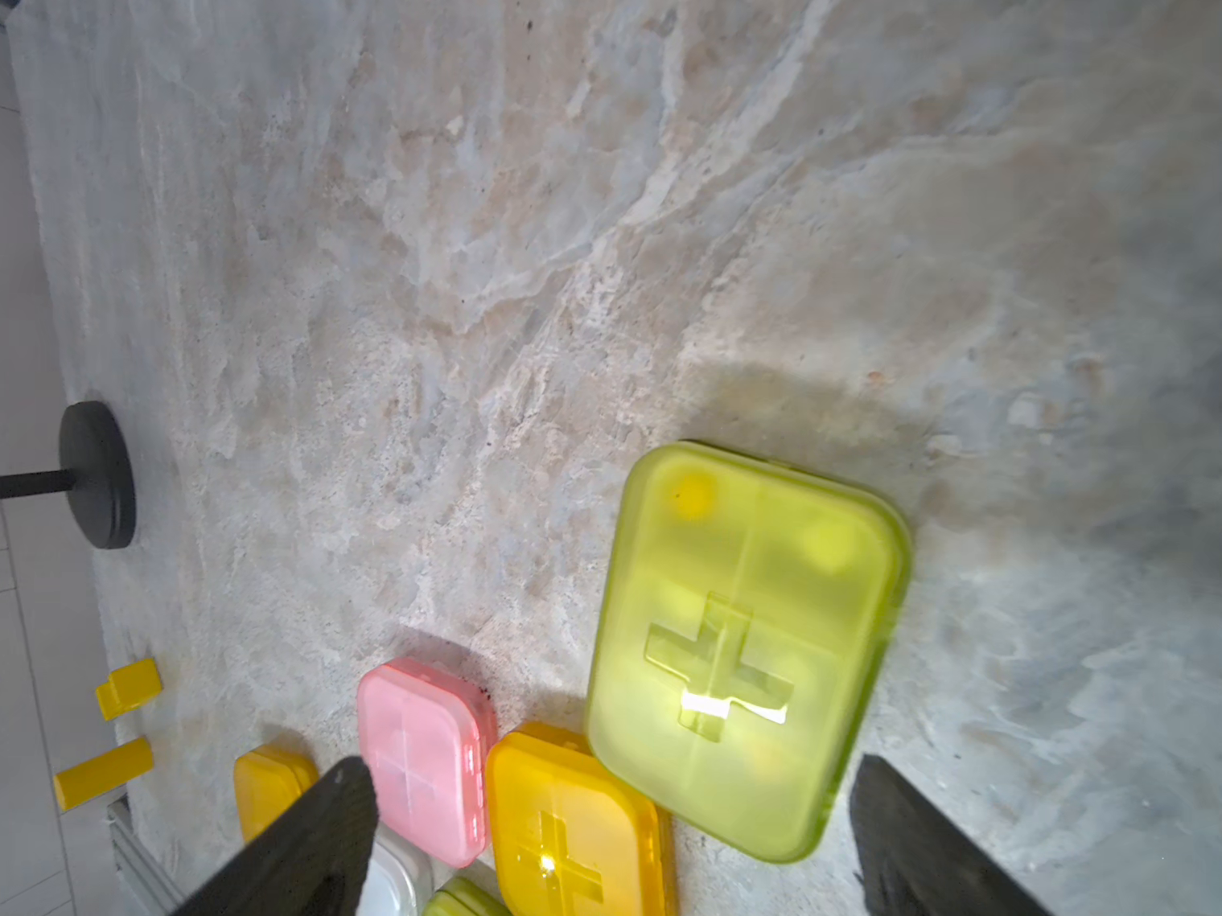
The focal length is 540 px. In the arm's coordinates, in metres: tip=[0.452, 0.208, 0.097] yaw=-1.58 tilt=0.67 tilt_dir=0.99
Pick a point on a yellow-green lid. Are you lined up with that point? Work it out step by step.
Yellow-green lid: at (758, 557)
Going straight down, the gripper lands at: (731, 650)
Offset right in the picture ≈ 0.007 m
Offset up in the picture ≈ 0.024 m
Picture right, in the arm's axes = (cos(yaw), sin(yaw)) = (cos(-1.58), sin(-1.58)) = (-0.009, -1.000)
Picture up, in the arm's axes = (-sin(yaw), cos(yaw)) = (1.000, -0.009)
Move = offset right × picture right + offset up × picture up = 0.007 × (-0.009, -1.000) + 0.024 × (1.000, -0.009) = (0.024, -0.007) m
Target = tip + move = (0.452, 0.208) + (0.024, -0.007) = (0.476, 0.201) m
Length of the move = √(0.024² + (-0.007)²) = 0.025 m
Lined up (within 0.02 m)? 0.025 ≥ 0.02, so no
